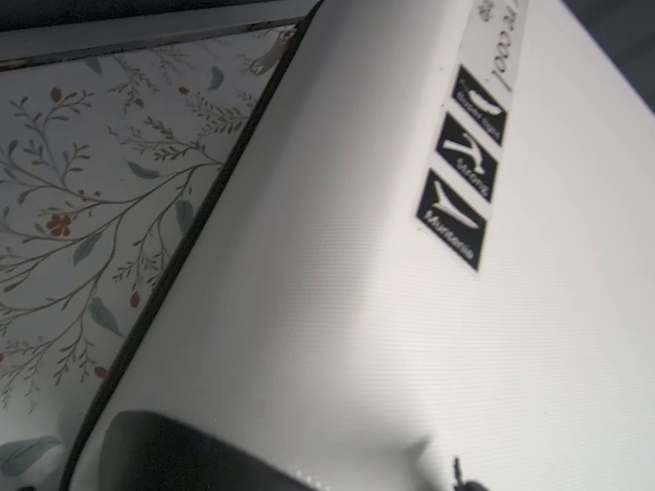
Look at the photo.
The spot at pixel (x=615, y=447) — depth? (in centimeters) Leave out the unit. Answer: 15.4
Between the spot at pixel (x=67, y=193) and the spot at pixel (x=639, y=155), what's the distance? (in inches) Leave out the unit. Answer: 13.4
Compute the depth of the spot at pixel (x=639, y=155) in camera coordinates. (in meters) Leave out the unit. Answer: 0.260
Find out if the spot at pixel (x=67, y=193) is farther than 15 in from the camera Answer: no
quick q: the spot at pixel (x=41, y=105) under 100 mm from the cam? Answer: no
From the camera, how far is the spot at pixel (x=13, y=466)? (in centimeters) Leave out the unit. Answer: 19.5
